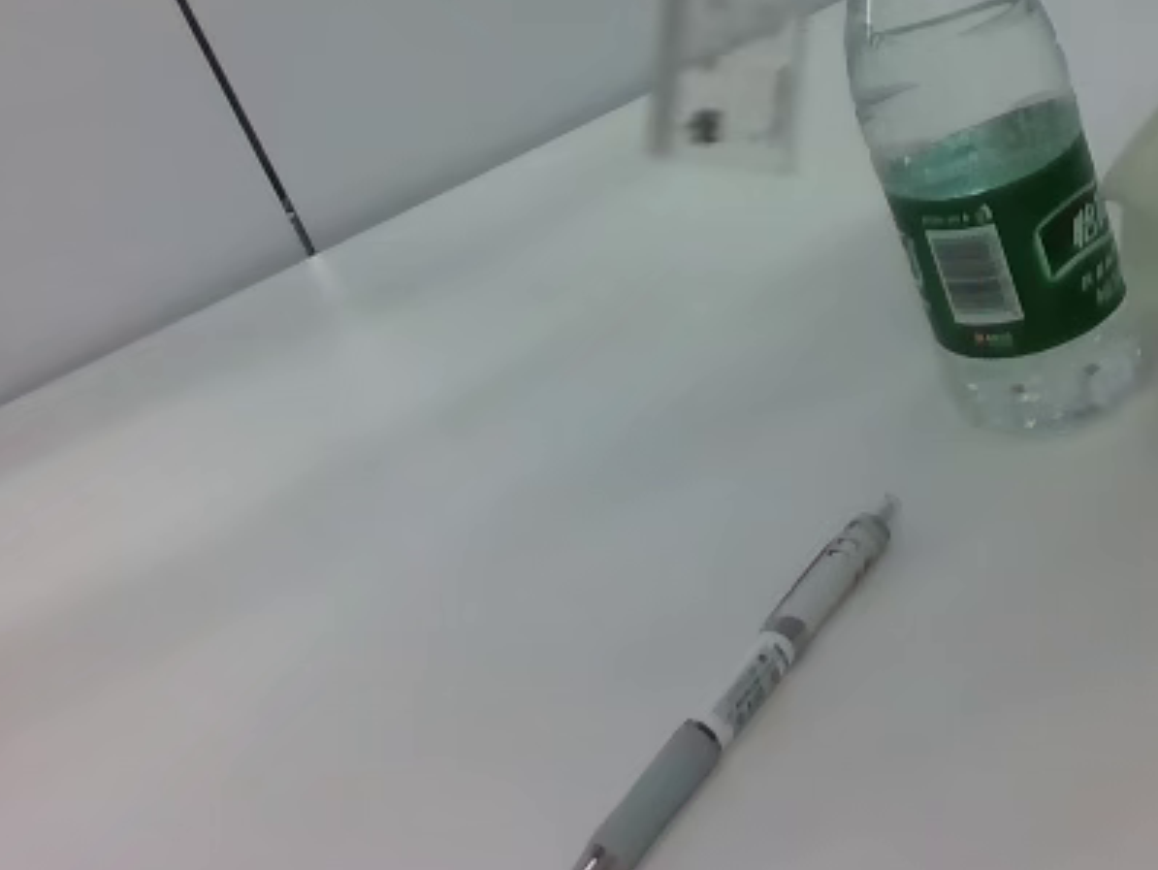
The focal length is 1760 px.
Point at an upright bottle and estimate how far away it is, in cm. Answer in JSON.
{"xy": [979, 152], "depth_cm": 47.7}
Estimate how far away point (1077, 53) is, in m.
0.76
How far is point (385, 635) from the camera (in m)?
0.54
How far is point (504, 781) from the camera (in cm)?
46.0
